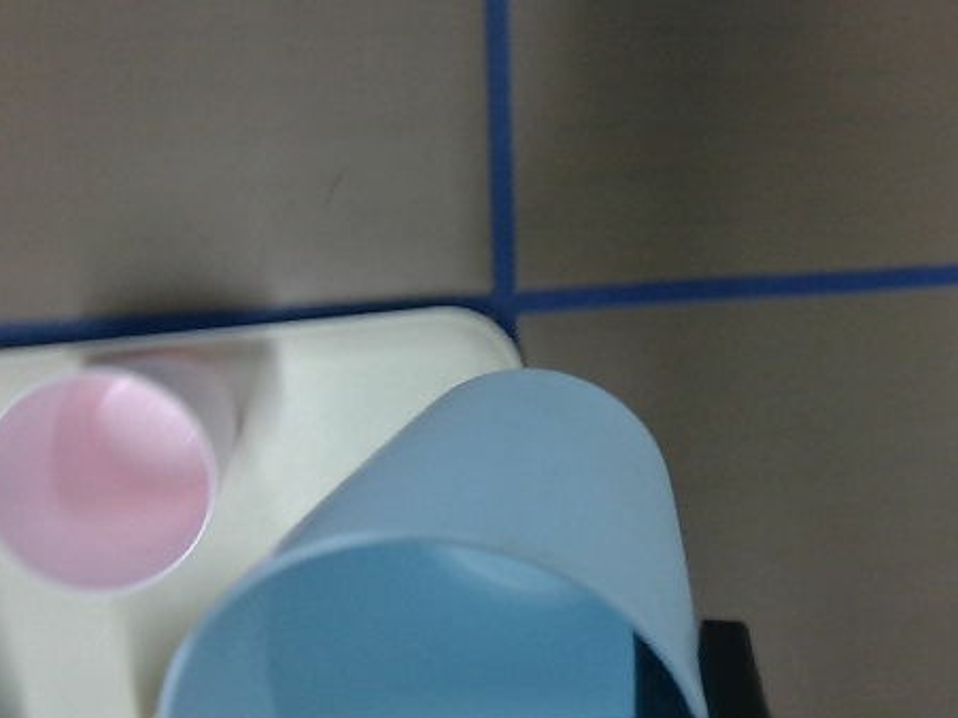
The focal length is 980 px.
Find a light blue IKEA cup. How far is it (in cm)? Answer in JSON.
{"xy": [449, 614], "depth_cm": 18.6}
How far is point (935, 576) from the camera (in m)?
0.48
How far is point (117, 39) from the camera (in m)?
0.39
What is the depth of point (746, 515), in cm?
46.3
